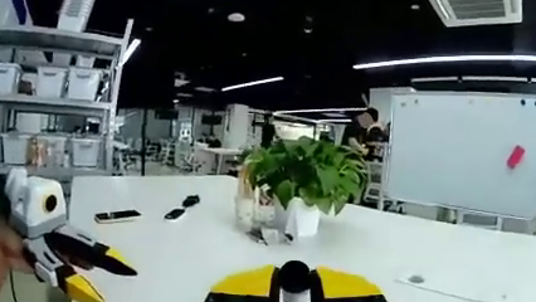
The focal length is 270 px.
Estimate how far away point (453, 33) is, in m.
2.713
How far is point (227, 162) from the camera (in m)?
5.849
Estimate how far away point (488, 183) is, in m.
1.006
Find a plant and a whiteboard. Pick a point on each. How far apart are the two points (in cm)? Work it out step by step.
Plant: pixel (317, 171), depth ~ 70.1 cm
Whiteboard: pixel (454, 140), depth ~ 115.2 cm
Offset across the image ~ 78.2 cm
Depth offset = 115.2 - 70.1 = 45.1 cm
Distance = sqrt(offset across the image**2 + depth offset**2) = sqrt(78.2**2 + 45.1**2) = 90.3 cm
